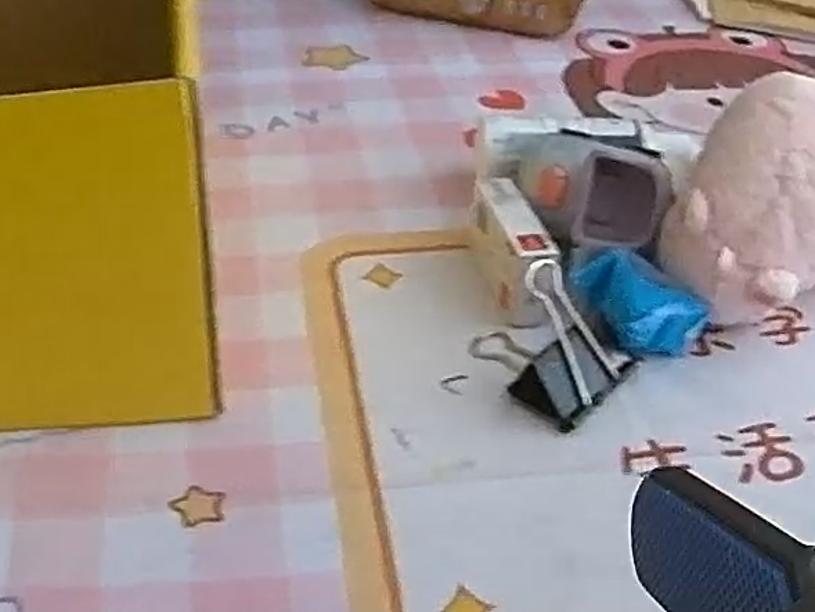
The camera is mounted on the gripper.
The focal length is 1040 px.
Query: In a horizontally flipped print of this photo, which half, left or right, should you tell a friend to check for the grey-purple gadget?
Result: Left
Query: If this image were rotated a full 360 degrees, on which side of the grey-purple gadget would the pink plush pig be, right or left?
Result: Right
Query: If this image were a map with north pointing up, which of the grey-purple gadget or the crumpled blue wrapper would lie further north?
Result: The grey-purple gadget
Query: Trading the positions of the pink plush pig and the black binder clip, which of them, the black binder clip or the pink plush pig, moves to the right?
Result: The black binder clip
